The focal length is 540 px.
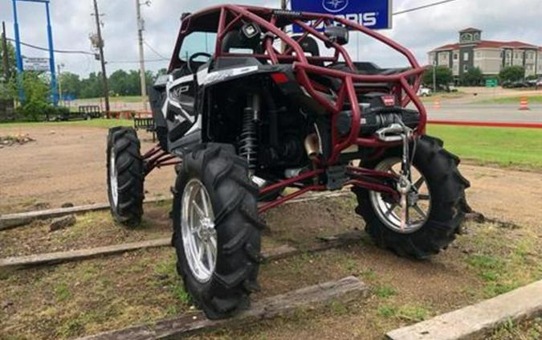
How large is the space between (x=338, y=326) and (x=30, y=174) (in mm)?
9280

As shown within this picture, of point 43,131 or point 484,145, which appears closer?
point 484,145

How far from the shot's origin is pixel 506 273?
4.47 metres

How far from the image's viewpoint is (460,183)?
4.48 meters

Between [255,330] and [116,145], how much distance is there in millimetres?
3460

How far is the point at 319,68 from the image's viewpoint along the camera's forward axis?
3666 mm

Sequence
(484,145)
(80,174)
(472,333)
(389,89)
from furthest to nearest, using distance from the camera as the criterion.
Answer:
1. (484,145)
2. (80,174)
3. (389,89)
4. (472,333)

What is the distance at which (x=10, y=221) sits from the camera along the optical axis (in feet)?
21.3

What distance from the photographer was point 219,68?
4.34 meters

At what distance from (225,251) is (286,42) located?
1642mm

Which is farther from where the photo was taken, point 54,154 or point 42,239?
point 54,154

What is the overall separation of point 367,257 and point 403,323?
1.40 m

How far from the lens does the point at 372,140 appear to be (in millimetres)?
3943

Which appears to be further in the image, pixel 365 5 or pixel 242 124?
pixel 365 5

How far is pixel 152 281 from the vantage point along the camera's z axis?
4418 mm

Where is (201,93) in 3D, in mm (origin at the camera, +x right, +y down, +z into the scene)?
(-576, -636, 4543)

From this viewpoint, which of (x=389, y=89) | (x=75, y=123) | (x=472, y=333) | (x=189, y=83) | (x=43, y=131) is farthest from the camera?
(x=75, y=123)

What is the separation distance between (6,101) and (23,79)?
3.58m

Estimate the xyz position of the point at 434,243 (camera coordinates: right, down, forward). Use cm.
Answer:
(138, 62, 459)

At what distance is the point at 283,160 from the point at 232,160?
112 cm

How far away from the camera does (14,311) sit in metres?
3.97

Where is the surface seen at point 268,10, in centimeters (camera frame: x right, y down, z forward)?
(-2, -141, 482)

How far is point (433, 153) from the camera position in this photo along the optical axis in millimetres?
4488
